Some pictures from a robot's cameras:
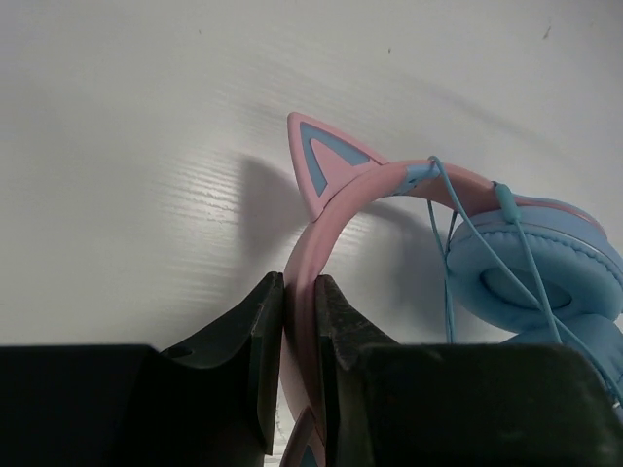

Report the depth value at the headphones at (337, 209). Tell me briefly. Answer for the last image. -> Estimated at 5.8 inches.
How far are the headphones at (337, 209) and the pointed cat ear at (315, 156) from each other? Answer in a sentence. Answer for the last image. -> It's about 1.1 inches.
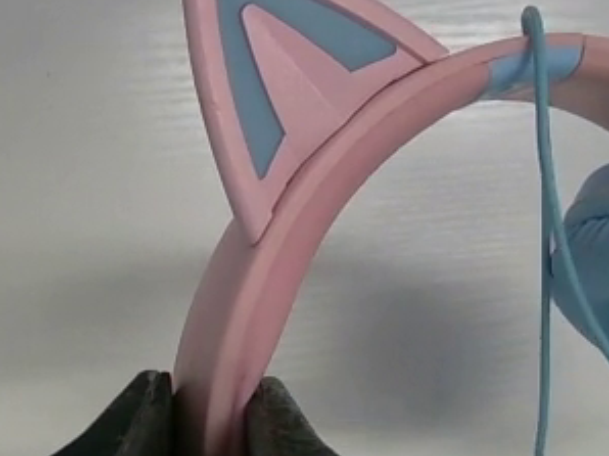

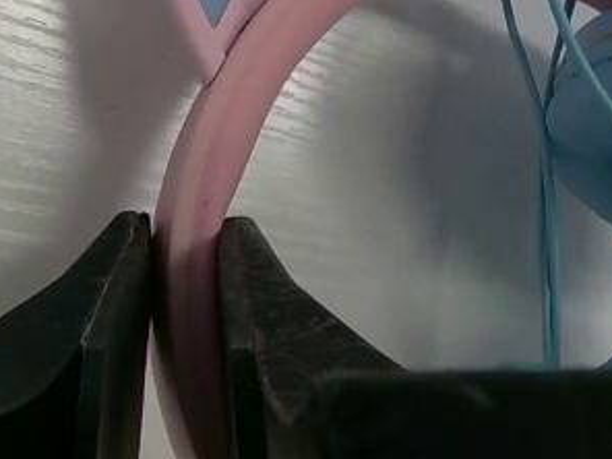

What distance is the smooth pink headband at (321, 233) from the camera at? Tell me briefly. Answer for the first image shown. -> Roughly 5.5 inches from the viewpoint.
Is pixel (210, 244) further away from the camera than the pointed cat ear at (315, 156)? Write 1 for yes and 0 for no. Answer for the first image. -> 1
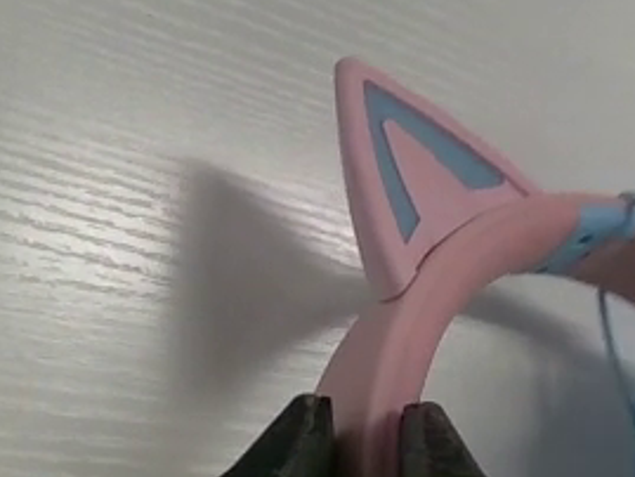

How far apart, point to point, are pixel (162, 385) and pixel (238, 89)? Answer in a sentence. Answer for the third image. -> They're about 2.0 inches apart.
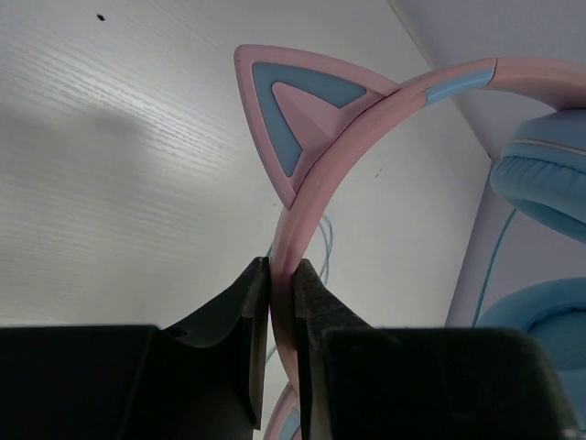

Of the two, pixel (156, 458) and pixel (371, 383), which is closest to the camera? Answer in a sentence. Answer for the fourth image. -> Pixel (371, 383) is closest.
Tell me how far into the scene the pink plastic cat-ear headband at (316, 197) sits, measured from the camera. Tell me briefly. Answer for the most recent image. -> Maybe 4.7 inches.
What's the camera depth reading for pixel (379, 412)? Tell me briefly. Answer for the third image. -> 1.4 inches, roughly.
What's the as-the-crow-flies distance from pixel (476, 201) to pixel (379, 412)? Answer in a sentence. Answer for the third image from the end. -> It's about 7.7 inches.
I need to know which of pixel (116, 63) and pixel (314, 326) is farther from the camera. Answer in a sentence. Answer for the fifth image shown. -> Pixel (116, 63) lies farther out.
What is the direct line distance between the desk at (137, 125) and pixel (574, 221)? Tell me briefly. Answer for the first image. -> Around 8.2 inches, point to point.
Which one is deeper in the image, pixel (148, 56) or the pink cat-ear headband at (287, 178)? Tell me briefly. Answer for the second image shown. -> Looks like pixel (148, 56).
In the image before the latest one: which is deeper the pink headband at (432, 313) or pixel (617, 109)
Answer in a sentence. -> Pixel (617, 109) sits farther back.
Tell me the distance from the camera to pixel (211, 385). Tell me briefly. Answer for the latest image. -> About 2.1 inches from the camera.
